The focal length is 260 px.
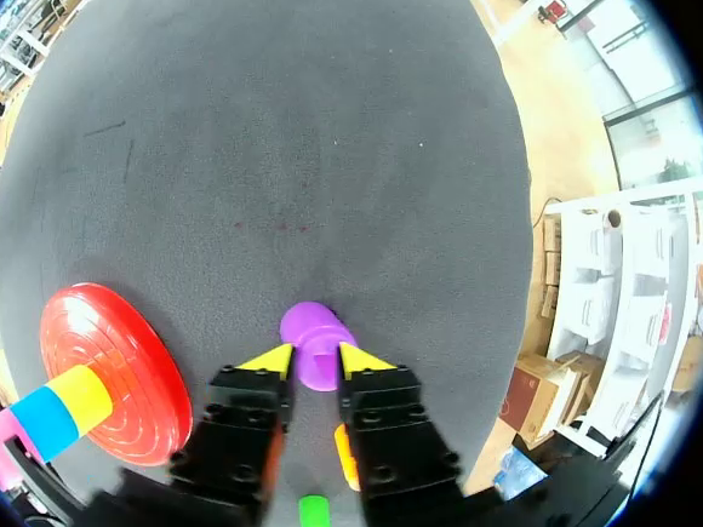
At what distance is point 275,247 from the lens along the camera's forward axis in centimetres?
15.1

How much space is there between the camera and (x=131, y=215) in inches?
5.09

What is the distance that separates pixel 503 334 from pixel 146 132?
0.330 meters

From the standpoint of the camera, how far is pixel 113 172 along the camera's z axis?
0.401 ft

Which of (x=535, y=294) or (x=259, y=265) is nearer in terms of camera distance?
(x=259, y=265)

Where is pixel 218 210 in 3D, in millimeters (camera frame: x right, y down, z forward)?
(-83, -33, 143)

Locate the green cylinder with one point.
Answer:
[313,520]

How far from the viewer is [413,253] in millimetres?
167

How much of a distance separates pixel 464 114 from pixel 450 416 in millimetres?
253

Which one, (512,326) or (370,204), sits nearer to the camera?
(370,204)

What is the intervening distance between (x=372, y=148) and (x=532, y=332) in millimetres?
1489

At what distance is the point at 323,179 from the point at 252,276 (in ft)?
0.245

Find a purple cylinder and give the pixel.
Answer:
[313, 336]

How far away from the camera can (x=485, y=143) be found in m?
0.175

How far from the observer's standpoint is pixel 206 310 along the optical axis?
14.5 centimetres

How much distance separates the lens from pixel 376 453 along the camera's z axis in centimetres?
5.5

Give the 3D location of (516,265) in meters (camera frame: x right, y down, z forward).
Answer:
(0.141, 0.003, 0.185)

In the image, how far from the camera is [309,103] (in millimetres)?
149

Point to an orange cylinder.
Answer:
[342, 450]

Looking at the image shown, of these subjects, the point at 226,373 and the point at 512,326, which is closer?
the point at 226,373
